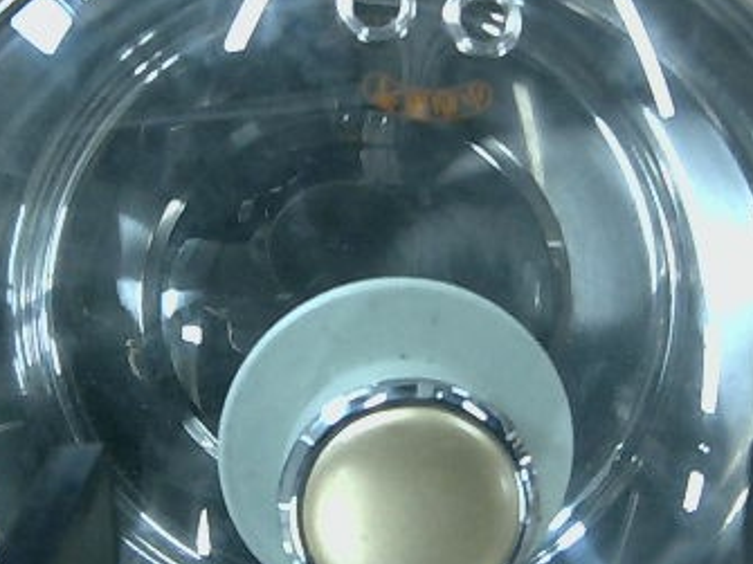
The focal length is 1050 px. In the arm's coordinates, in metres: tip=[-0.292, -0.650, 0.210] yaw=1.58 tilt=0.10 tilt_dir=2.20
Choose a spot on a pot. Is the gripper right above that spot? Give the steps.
Pot: pixel (430, 356)
Spot straight below the gripper: (413, 433)
Error right in the picture: about 0.005 m
Error up in the picture: about 0.010 m
Picture right, in the arm's axes = (cos(yaw), sin(yaw)) = (cos(1.58), sin(1.58)) = (-0.009, 1.000)
Picture up, in the arm's axes = (-sin(yaw), cos(yaw)) = (-1.000, -0.009)
Move = error right * picture right + error up * picture up = 0.005 * (-0.009, 1.000) + 0.010 * (-1.000, -0.009) = (-0.010, 0.005) m
Goal = tip + move = (-0.292, -0.650) + (-0.010, 0.005) = (-0.302, -0.645) m
Distance to move = sqrt((-0.010)^2 + 0.005^2) = 0.011 m
Lined up (within 0.02 m)? 0.011 < 0.02, so yes
